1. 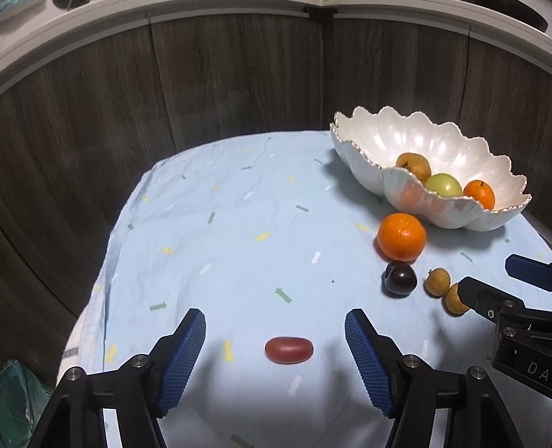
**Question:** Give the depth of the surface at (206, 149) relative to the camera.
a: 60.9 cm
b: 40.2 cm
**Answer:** b

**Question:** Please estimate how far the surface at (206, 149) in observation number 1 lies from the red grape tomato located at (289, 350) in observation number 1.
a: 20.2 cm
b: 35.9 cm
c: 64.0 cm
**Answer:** b

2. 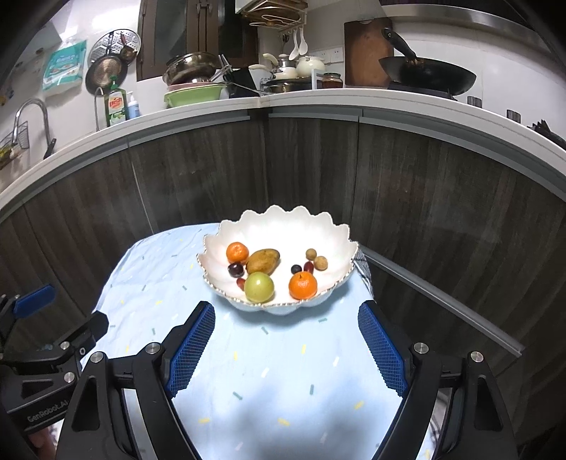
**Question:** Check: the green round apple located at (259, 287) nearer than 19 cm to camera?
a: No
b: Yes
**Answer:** a

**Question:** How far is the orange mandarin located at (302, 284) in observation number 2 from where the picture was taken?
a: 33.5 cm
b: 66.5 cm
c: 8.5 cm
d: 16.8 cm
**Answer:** a

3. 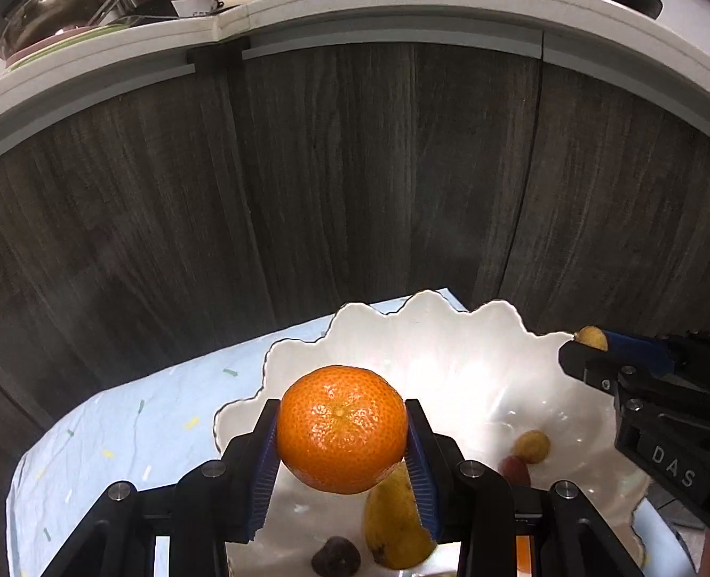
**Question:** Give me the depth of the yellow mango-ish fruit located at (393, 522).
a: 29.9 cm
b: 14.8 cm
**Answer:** b

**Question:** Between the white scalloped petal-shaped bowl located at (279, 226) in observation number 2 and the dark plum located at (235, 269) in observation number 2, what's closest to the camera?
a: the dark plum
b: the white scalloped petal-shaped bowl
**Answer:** a

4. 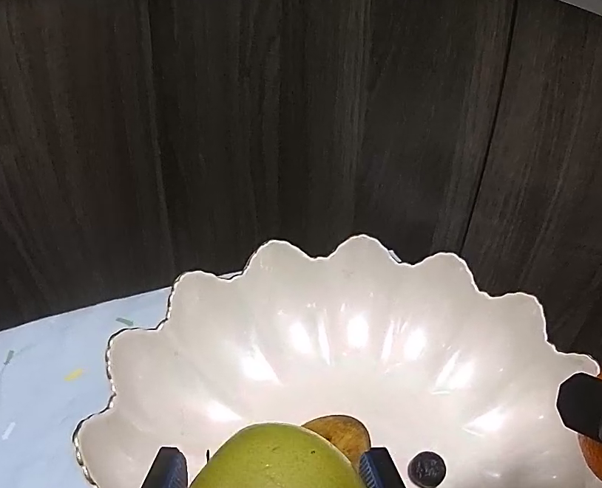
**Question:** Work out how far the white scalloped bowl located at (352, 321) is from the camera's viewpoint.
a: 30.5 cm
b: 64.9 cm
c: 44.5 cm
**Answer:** a

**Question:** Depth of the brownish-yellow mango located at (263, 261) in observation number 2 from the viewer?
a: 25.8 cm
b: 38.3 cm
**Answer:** b

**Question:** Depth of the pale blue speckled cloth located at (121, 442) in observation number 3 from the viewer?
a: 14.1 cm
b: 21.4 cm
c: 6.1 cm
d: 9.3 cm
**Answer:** b

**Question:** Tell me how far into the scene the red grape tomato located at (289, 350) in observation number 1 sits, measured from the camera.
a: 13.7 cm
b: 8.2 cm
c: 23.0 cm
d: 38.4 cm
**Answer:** a

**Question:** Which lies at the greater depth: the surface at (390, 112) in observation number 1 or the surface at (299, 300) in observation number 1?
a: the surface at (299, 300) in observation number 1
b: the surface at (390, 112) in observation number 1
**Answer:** b

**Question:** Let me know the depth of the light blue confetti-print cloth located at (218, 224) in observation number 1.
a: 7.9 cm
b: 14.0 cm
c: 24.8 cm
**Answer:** c

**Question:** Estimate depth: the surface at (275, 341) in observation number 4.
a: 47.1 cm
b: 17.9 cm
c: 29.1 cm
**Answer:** c

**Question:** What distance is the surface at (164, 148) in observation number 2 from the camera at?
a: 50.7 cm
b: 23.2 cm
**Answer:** a

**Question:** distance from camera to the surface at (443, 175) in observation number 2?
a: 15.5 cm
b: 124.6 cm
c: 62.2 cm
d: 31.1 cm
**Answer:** d

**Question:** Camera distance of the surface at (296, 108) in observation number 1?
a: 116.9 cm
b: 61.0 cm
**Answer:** b

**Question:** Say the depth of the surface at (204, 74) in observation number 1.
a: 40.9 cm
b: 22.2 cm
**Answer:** a

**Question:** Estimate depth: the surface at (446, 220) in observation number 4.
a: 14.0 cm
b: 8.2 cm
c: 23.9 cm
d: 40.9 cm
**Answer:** d

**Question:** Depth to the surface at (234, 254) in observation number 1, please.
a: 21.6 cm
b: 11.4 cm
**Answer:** a

